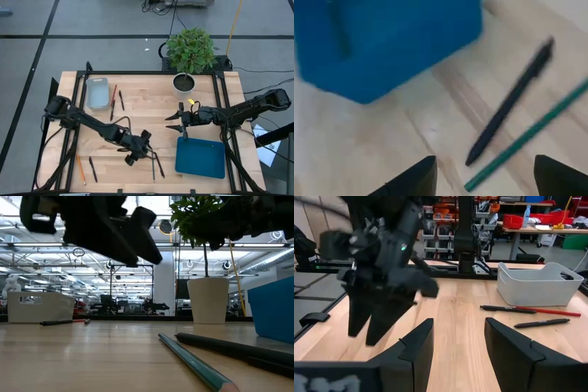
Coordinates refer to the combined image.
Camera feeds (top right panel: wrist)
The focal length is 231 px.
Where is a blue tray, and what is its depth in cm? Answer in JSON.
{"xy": [383, 40], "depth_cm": 19.0}
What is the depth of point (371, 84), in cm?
22.8
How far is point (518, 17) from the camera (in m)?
0.23
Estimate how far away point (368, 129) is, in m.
0.24
